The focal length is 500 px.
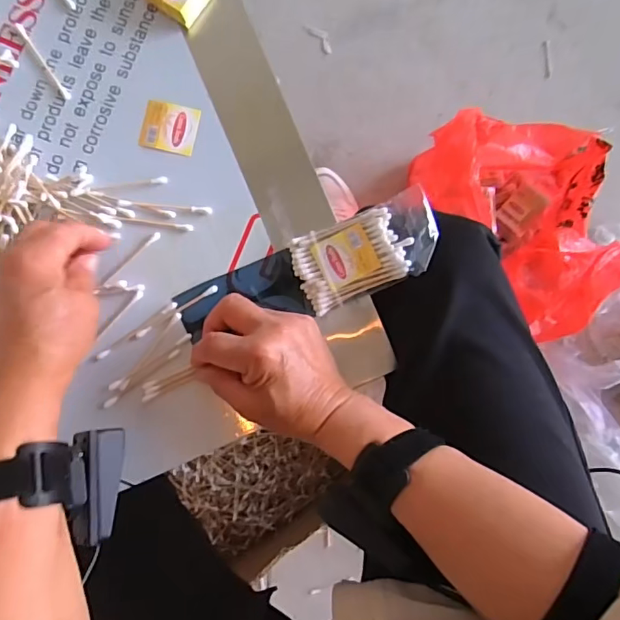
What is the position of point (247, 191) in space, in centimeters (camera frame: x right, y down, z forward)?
(-5.1, -9.7, 40.5)

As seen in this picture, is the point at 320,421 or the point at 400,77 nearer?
the point at 320,421

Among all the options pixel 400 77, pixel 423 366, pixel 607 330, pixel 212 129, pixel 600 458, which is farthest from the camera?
pixel 400 77

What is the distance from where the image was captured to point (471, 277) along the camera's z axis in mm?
373

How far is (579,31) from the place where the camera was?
905mm

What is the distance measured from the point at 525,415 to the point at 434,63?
761 millimetres

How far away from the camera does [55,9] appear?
0.408 metres

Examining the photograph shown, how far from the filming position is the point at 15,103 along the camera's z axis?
401 mm

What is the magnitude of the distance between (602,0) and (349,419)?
1011 millimetres

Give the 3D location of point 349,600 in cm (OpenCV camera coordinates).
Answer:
(2.5, 18.7, 32.1)

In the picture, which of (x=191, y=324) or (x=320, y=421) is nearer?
(x=320, y=421)

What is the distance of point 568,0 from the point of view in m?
0.916

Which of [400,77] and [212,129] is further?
[400,77]

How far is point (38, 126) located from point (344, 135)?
58.4 centimetres

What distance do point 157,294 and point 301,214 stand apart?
0.434ft

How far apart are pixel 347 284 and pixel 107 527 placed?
0.770 feet

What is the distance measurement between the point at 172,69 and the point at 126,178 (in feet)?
0.324

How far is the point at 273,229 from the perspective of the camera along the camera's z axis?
40.5cm

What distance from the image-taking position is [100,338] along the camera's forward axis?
0.386 metres

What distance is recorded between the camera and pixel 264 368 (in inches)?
13.04

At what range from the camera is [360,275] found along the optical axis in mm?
385

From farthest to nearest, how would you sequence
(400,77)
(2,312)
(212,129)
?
(400,77)
(212,129)
(2,312)

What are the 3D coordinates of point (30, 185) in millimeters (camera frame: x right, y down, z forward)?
(-215, -95, 382)
